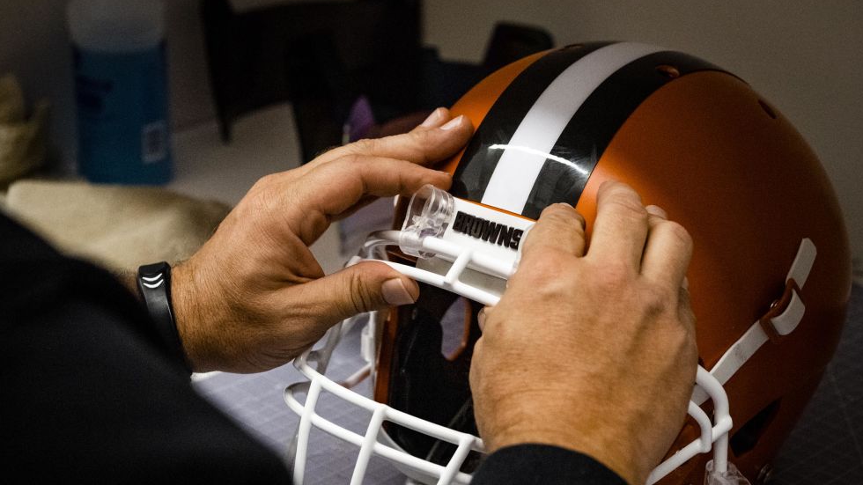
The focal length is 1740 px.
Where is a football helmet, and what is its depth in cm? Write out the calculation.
Pixel: (569, 159)
Endpoints: (294, 448), (817, 159)
Apparent size = √((817 - 294)² + (448 - 159)²) = 598 px
Actual size ≈ 34.6 cm
Depth = focal length · actual size / apparent size = 1740 · 34.6 / 598 = 100.7 cm
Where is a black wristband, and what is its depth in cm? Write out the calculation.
Pixel: (161, 305)
Endpoints: (148, 265), (189, 371)
Apparent size = √((189 - 148)² + (371 - 265)²) = 114 px
Actual size ≈ 6.7 cm
Depth = focal length · actual size / apparent size = 1740 · 6.7 / 114 = 102.3 cm
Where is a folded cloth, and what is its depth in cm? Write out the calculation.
Pixel: (114, 221)
Endpoints: (1, 205), (215, 230)
Apparent size = √((215 - 1)² + (230 - 205)²) = 215 px
Actual size ≈ 17.6 cm
Depth = focal length · actual size / apparent size = 1740 · 17.6 / 215 = 142.4 cm
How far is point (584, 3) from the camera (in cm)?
148.2
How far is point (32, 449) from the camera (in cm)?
73.1
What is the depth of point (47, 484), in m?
0.726
